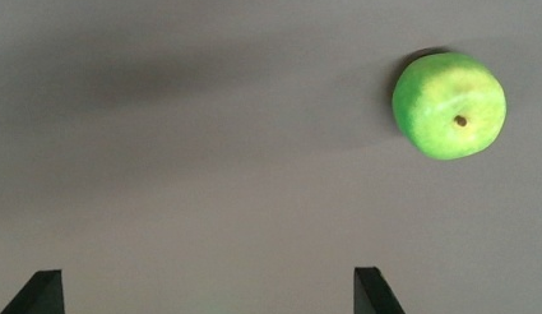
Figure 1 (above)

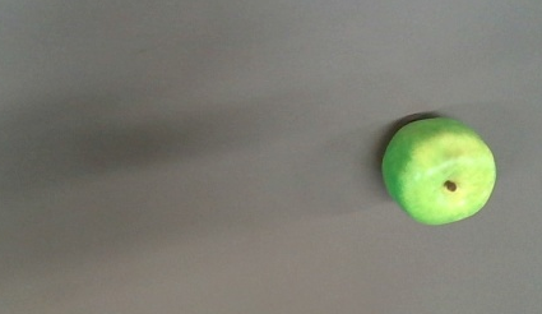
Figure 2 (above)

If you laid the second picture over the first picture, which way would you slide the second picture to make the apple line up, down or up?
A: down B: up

B: up

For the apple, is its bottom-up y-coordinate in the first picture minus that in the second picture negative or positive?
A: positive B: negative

A: positive

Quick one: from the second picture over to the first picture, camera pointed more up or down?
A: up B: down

B: down

